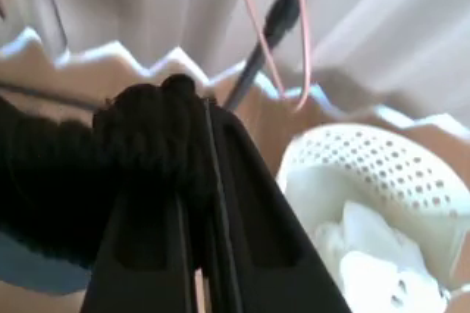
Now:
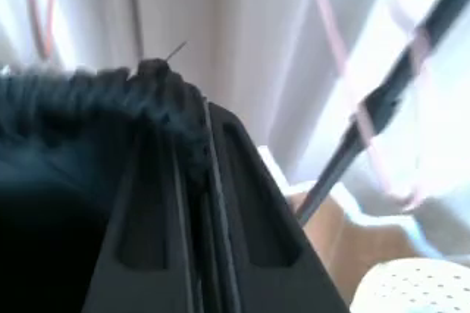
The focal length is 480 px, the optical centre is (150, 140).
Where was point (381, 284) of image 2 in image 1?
[299, 151]
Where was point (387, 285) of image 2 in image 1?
[304, 151]
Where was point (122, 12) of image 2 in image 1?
out of view
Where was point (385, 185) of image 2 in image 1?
[292, 64]
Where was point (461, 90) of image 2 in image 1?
out of view
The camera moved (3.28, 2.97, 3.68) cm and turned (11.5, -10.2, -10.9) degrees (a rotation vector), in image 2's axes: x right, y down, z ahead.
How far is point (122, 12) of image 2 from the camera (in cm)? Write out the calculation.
Match in image 1: out of view, so can't triangulate
Estimated depth ≈ 91.3 cm
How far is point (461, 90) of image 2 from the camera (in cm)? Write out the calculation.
Match in image 1: out of view, so can't triangulate
Estimated depth ≈ 73.9 cm
